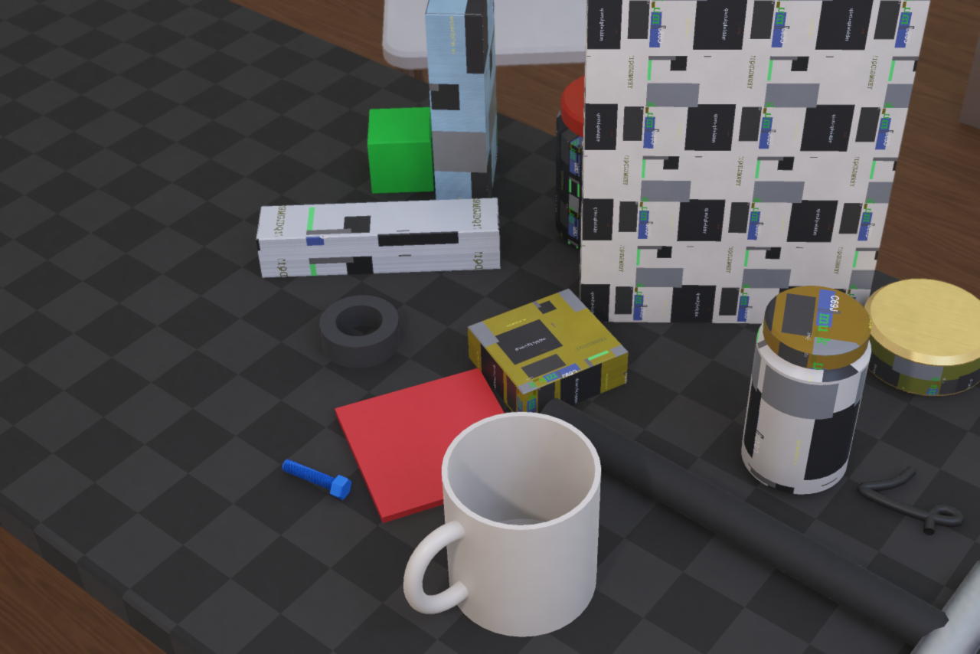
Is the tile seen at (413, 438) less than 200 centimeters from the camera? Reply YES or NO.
YES.
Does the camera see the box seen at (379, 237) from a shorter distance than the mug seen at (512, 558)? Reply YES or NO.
NO.
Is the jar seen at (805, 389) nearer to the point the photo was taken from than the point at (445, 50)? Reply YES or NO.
YES.
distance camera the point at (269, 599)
It's 79.1 centimeters away.
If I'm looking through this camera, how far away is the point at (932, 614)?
Somewhere near 74.1 centimeters.
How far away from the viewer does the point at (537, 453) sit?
Somewhere near 78.7 centimeters.
